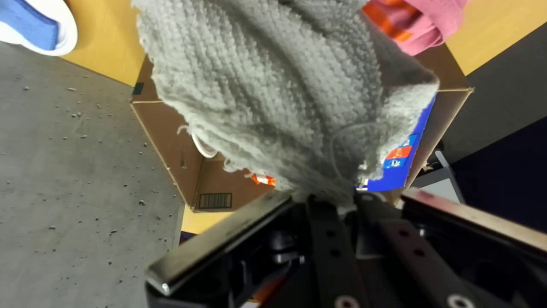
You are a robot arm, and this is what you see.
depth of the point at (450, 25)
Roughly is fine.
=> 10 in.
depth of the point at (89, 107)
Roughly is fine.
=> 26 in.
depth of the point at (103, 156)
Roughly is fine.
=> 25 in.
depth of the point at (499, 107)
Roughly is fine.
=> 83 in.
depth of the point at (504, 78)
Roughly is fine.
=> 75 in.
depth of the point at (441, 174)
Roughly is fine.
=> 97 in.
